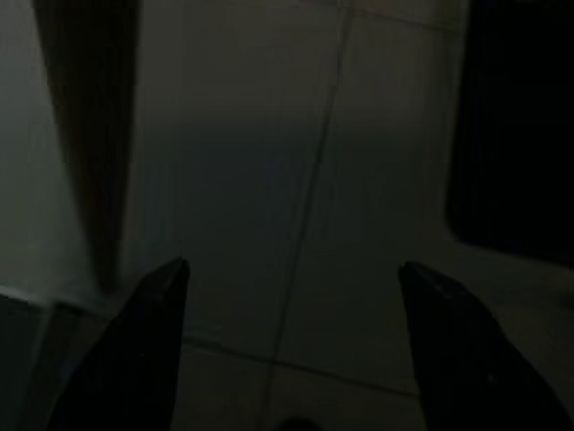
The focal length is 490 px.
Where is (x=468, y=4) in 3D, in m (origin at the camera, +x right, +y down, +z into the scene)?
(0.326, -0.381, 0.892)

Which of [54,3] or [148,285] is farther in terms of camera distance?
[54,3]

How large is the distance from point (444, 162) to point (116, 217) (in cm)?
54.7

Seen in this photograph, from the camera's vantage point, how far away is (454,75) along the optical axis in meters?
0.847

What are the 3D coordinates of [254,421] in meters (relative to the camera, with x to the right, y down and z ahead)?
(-0.043, 0.275, 0.640)

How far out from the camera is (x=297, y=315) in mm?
688

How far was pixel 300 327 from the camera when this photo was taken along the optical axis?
2.242 ft

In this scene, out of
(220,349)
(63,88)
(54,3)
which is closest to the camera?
(54,3)

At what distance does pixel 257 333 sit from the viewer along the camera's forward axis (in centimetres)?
67.4

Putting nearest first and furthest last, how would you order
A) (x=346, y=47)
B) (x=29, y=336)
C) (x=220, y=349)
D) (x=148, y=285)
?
(x=148, y=285) < (x=29, y=336) < (x=220, y=349) < (x=346, y=47)

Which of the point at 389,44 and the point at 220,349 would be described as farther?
the point at 389,44

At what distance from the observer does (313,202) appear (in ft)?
2.449

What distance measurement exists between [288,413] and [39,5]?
57.7 cm

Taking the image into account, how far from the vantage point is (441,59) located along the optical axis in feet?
2.799

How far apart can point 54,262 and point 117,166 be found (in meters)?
0.396

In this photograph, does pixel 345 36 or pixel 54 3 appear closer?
pixel 54 3

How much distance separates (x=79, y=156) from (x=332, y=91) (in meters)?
0.562

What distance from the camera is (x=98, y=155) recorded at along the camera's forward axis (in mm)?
323

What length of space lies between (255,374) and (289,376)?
0.046 m

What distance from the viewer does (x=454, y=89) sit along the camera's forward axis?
839 millimetres

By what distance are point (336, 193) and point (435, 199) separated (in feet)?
0.517

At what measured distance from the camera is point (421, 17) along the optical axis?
87.4 cm

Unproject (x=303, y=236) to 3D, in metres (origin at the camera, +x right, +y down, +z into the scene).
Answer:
(0.025, 0.031, 0.727)
